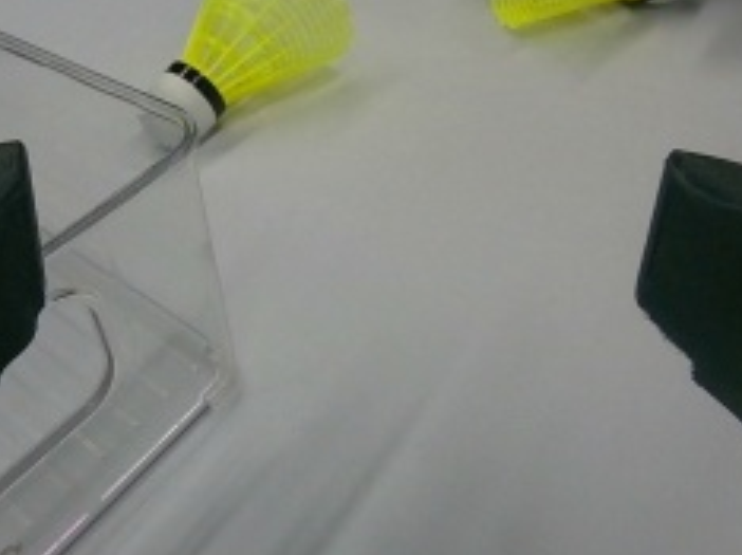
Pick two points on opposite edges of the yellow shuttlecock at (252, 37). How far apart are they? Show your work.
Real span ~ 4.9 cm
Opposite edges: (200, 12), (313, 68)
Span in pixels = sqrt((313 - 200)**2 + (68 - 12)**2) = 126 px
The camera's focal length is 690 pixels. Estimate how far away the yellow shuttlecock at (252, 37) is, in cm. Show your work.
Distance = focal length * real span / span in pixels = 690 * 4.9 / 126 = 26.8 cm
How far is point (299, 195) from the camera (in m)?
0.23
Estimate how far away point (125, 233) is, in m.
0.12
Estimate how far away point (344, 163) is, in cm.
24.5
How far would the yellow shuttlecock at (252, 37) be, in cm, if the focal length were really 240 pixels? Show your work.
Distance = focal length * real span / span in pixels = 240 * 4.9 / 126 = 9.3 cm
